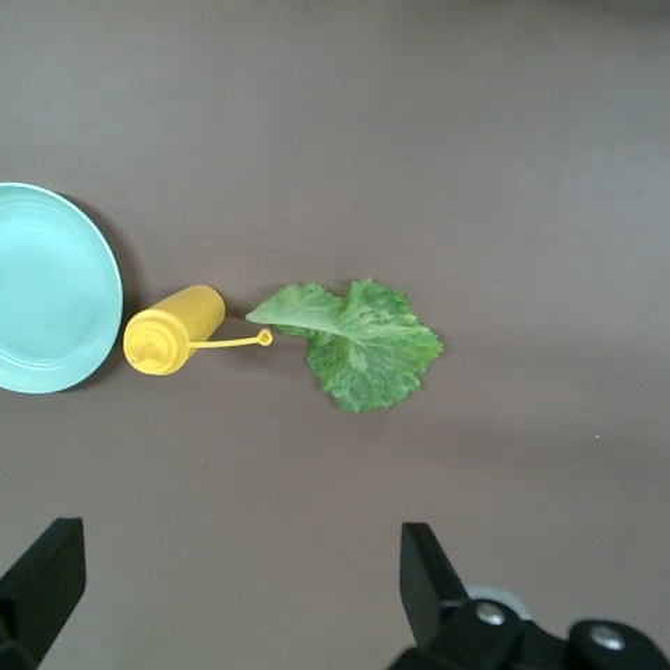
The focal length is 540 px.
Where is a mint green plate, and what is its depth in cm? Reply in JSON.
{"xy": [20, 271], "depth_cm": 51.9}
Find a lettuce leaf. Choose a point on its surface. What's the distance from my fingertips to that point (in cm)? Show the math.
Where the fingertips would meet: at (247, 533), depth ~ 16.4 cm
Lettuce leaf: at (370, 349), depth ~ 48.5 cm
Forward = object depth - fingertip depth = 48.5 - 16.4 = 32.1 cm
Right of the fingertips ~ 8.9 cm
Down from the fingertips ~ -4.9 cm
Straight-line distance = sqrt(forward**2 + right**2 + down**2) = sqrt(32.1**2 + 8.9**2 + (-4.9)**2) = 33.7 cm
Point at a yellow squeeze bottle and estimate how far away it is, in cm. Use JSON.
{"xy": [169, 331], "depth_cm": 36.7}
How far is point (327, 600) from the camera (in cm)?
57.2
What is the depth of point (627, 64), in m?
0.427
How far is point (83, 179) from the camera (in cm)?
49.8
